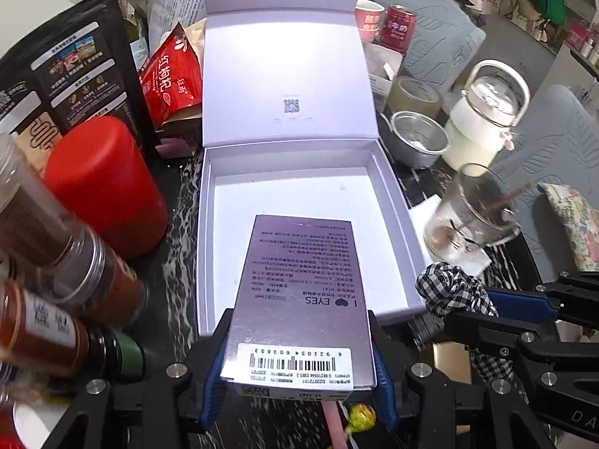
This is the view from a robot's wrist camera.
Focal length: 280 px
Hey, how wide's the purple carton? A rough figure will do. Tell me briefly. For the purple carton, the width is 5 cm.
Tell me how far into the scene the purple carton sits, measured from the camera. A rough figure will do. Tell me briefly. The depth at the purple carton is 9 cm.
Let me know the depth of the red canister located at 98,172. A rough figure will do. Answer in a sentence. The estimated depth of the red canister located at 98,172 from the camera is 19 cm.
